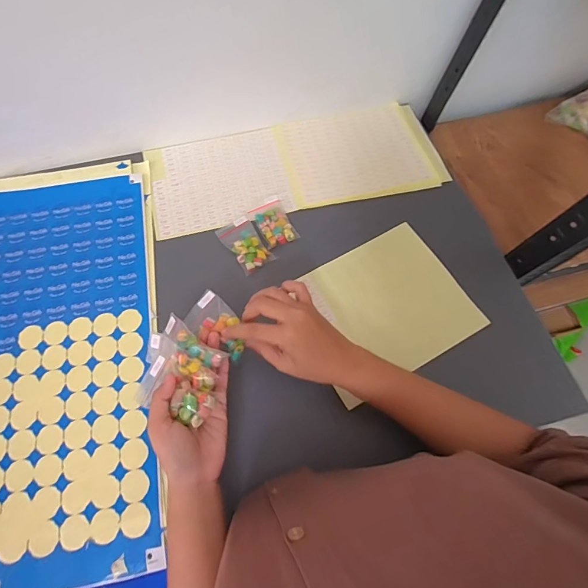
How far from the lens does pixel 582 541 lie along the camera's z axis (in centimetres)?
20.6

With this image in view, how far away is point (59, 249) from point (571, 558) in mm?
554

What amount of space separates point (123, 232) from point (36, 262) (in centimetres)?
12.1

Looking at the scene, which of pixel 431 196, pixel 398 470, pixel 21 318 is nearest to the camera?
pixel 398 470

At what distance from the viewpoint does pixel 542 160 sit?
25.47 inches

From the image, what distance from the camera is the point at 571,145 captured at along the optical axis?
66.1 cm

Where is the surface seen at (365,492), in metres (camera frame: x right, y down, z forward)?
(0.049, 0.142, 0.282)

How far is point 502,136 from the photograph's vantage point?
2.182 ft

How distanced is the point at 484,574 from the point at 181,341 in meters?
0.27

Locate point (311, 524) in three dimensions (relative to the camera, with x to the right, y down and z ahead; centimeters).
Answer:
(1.0, 15.4, 26.1)

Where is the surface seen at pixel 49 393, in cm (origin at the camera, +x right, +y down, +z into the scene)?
(-28.3, 11.4, 39.9)

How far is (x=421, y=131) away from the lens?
0.60 meters

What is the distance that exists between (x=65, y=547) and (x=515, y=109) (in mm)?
903

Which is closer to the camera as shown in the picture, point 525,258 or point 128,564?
point 128,564

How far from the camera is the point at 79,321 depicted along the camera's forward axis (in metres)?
0.43

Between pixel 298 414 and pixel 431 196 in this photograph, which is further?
pixel 431 196

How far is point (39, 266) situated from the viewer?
0.45 metres

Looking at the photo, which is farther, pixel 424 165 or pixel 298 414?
pixel 424 165

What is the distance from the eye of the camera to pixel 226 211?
513mm

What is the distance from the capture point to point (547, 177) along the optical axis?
63.1 centimetres

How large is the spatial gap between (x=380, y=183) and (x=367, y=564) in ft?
1.53

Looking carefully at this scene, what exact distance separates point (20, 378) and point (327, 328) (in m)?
0.36

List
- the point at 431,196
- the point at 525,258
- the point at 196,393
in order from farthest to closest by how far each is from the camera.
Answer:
the point at 431,196
the point at 525,258
the point at 196,393
